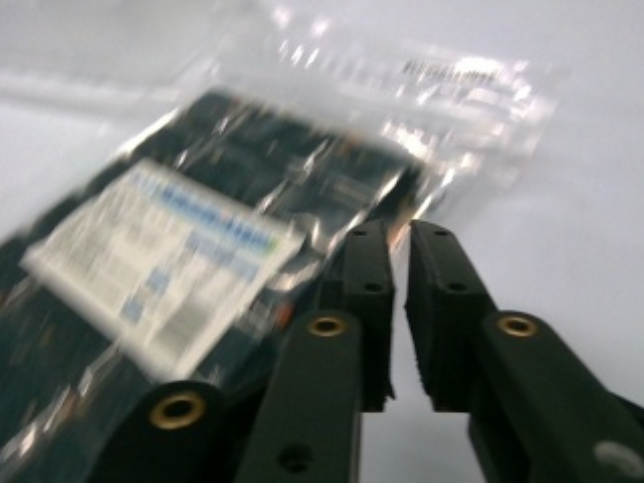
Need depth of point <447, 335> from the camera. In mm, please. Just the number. 75
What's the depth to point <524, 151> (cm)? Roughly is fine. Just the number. 19
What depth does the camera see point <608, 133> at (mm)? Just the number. 182
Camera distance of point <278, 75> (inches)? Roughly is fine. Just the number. 10
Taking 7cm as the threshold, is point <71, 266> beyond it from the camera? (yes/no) Yes
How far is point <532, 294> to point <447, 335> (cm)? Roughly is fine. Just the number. 9
